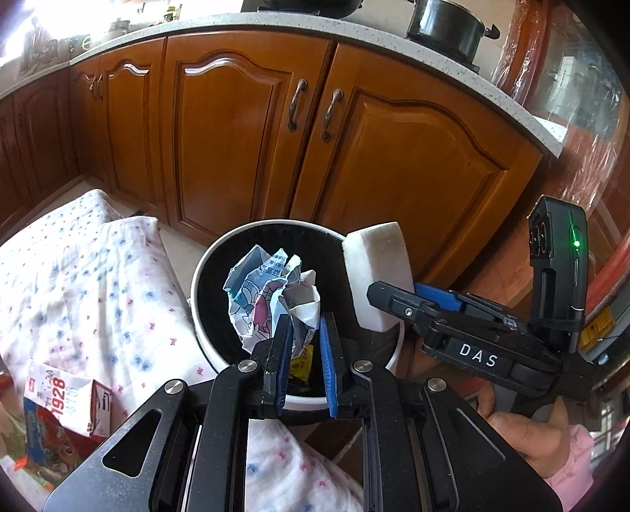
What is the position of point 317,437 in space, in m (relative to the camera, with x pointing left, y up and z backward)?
(-0.023, -0.294, -0.321)

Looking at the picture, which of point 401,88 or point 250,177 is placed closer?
point 401,88

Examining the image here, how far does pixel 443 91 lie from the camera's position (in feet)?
0.95

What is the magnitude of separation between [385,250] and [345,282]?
0.13 m

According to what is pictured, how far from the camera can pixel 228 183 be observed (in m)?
0.59

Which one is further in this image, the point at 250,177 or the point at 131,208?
the point at 131,208

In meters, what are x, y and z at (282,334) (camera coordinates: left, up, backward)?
(0.009, -0.030, -0.095)

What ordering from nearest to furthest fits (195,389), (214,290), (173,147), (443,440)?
1. (443,440)
2. (195,389)
3. (214,290)
4. (173,147)

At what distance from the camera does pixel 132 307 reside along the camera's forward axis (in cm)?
18.1

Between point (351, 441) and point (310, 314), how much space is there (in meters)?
0.39

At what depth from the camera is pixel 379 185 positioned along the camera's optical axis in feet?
1.51

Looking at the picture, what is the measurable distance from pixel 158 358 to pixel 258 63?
513 millimetres

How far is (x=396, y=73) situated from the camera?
11.95 inches

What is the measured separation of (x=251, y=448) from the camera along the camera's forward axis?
0.433ft

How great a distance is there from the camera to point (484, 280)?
481mm

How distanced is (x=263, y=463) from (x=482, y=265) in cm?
63.8

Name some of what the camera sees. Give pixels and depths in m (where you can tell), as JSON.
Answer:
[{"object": "crumpled printed wrapper", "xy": [267, 291], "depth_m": 0.116}, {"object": "black pot", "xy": [445, 28]}, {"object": "white sponge block", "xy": [375, 268], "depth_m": 0.168}, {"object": "flowered cloth", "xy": [98, 284], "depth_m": 0.182}, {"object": "white-rimmed black bin", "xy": [221, 244], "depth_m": 0.225}]

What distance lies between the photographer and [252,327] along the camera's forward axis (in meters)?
0.12
